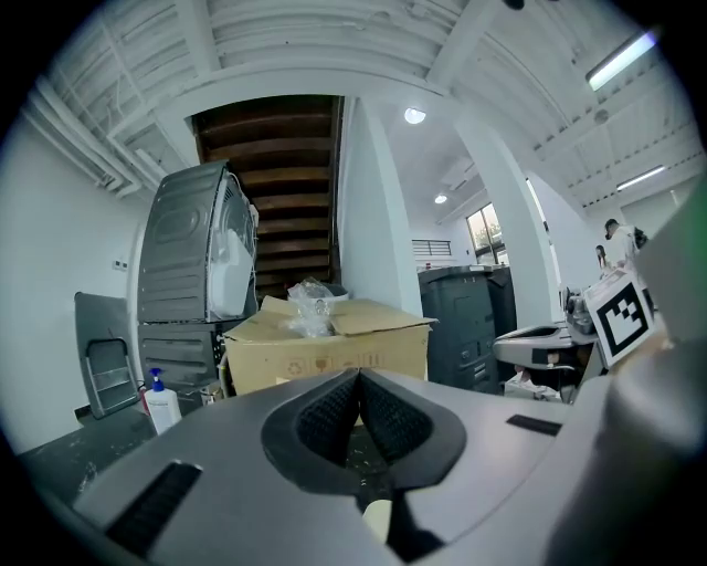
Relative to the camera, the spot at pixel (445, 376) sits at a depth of 76.3 centimetres.
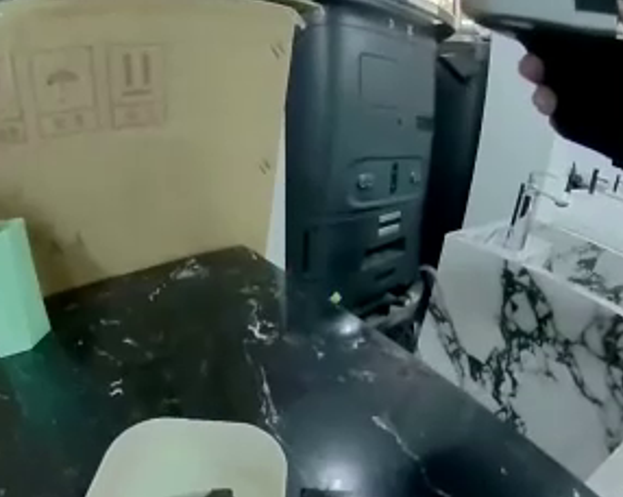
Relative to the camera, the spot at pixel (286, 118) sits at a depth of 84.9 centimetres.
